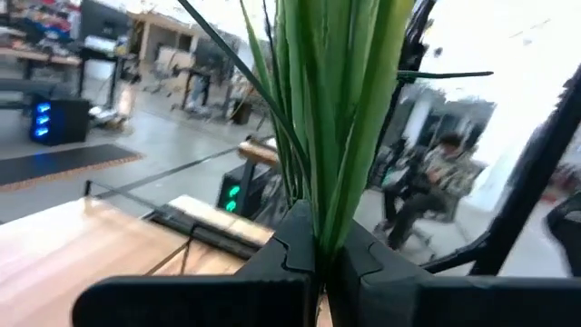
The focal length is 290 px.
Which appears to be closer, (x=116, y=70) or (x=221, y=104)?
(x=116, y=70)

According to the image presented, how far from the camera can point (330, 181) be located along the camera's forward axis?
0.088 metres

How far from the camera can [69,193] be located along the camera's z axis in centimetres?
229.8

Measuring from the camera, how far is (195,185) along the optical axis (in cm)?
312.5

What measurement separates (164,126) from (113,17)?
1649 mm

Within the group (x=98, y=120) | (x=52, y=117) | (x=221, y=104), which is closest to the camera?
(x=52, y=117)

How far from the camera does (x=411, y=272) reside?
0.060 meters

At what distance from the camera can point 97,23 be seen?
3493mm

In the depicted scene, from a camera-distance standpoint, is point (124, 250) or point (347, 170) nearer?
point (347, 170)

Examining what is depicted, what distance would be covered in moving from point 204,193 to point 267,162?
1507 mm

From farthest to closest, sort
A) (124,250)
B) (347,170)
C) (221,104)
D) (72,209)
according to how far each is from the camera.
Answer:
(221,104)
(72,209)
(124,250)
(347,170)

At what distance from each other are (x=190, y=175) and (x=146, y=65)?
3152 millimetres

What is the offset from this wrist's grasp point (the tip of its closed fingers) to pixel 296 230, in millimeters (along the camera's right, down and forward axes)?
(-9, -2, -29)

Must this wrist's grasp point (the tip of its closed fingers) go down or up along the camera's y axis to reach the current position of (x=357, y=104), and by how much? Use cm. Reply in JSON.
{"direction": "up", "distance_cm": 3.6}

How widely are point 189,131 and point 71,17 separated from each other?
6.810 ft

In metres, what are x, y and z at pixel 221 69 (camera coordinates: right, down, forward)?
(-1.369, -1.852, 5.636)

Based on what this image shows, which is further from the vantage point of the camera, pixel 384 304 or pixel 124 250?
pixel 124 250

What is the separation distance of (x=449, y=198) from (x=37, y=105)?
4034 mm

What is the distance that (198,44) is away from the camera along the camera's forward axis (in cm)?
541.3

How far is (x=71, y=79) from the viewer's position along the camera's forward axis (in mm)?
3453

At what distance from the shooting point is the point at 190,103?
5733 mm

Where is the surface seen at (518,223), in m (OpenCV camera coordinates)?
(0.421, 0.108, 0.541)

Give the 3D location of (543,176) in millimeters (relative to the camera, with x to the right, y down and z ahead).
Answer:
(444, 19, 515)

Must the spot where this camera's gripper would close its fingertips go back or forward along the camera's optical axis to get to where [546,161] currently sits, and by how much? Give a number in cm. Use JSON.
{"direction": "forward", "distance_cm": 40.0}

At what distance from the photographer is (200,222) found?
0.778 m

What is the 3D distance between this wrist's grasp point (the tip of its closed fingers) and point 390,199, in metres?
3.193

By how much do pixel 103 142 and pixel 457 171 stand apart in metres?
3.783
